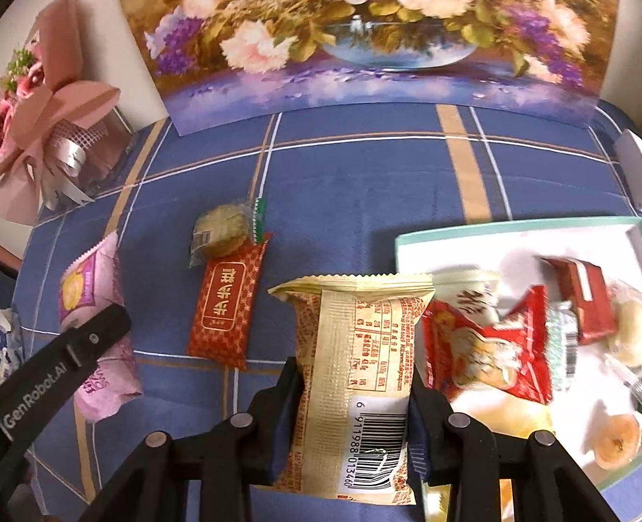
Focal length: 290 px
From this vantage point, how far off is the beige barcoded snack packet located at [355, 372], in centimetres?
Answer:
9.0 centimetres
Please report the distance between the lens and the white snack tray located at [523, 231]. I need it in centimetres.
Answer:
20.0 centimetres
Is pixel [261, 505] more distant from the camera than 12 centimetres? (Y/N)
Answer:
Y
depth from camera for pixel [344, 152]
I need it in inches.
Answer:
11.5 inches
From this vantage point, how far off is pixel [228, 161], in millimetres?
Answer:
324 millimetres
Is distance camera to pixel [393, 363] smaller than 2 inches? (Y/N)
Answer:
N
